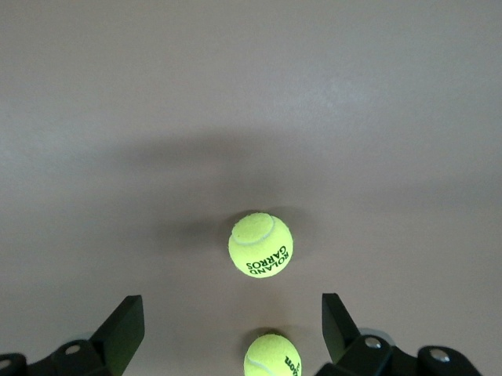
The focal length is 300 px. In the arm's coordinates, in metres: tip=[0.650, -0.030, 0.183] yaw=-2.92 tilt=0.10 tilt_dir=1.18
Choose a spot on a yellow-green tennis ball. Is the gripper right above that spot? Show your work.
Yellow-green tennis ball: pixel (272, 356)
Spot straight below the gripper: (249, 216)
Offset right in the picture ≈ 0.024 m
Offset up in the picture ≈ -0.160 m
Picture right, in the arm's axes = (cos(yaw), sin(yaw)) = (cos(-2.92), sin(-2.92)) = (-0.976, -0.220)
Picture up, in the arm's axes = (-sin(yaw), cos(yaw)) = (0.220, -0.976)
Move = offset right × picture right + offset up × picture up = 0.024 × (-0.976, -0.220) + (-0.160) × (0.220, -0.976) = (-0.059, 0.151) m
Target = tip + move = (0.650, -0.030) + (-0.059, 0.151) = (0.591, 0.121) m
Length of the move = √((-0.059)² + 0.151²) = 0.162 m
Lined up (within 0.02 m)? 0.162 ≥ 0.02, so no
